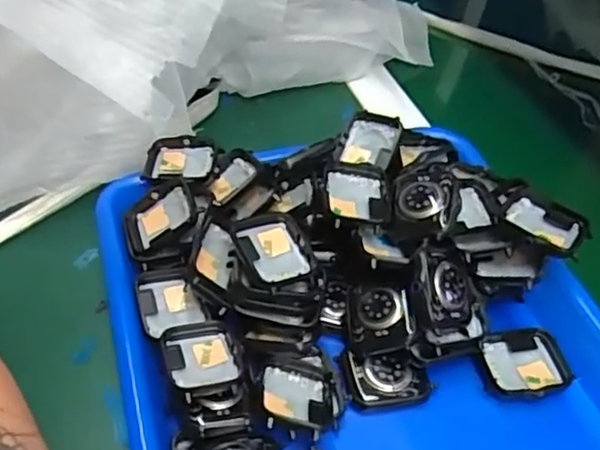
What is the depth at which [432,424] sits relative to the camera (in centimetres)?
32.3

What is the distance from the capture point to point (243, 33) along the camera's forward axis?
451 mm

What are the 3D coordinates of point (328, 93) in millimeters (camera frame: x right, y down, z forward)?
(22, -107, 519)

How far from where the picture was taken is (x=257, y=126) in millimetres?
528

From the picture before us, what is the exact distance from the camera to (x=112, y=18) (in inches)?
14.69

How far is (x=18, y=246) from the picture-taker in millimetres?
379

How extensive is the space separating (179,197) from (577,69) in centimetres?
37.3

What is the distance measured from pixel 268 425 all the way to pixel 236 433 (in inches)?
0.67

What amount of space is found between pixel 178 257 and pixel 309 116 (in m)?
0.22

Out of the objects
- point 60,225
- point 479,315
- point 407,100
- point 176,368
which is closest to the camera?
point 176,368

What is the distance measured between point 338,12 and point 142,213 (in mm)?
219

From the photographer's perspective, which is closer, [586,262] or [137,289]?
[137,289]

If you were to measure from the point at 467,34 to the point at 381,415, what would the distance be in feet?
1.28

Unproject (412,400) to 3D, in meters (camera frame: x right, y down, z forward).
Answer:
(0.057, 0.090, 0.320)

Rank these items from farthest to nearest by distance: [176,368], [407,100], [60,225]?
[407,100]
[60,225]
[176,368]

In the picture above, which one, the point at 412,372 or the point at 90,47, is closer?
the point at 412,372

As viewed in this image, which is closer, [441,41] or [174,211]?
[174,211]

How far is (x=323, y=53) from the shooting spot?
490 millimetres

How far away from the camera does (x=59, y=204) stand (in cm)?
38.9

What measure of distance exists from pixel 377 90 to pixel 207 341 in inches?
12.31

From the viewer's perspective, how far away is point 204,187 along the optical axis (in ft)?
1.20

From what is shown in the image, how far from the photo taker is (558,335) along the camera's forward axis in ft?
1.17

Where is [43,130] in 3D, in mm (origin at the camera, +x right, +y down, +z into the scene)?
(-170, -62, 407)
